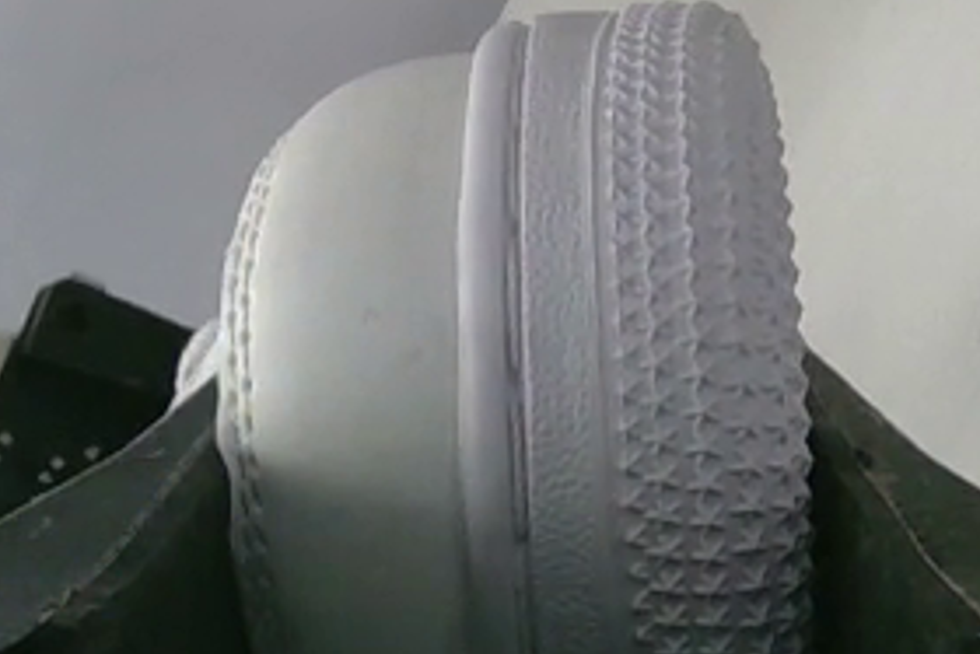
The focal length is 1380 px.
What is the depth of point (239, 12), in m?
0.904
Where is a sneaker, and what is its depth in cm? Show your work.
Pixel: (512, 365)
Endpoints: (237, 483), (807, 469)
Size in pixels = sqrt((807 - 237)**2 + (483 - 469)**2) = 570 px
Actual size ~ 4.4 cm
Distance from the camera = focal length * actual size / size in pixels = 1380 * 4.4 / 570 = 10.7 cm
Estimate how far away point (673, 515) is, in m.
0.102
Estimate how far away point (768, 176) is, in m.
0.115
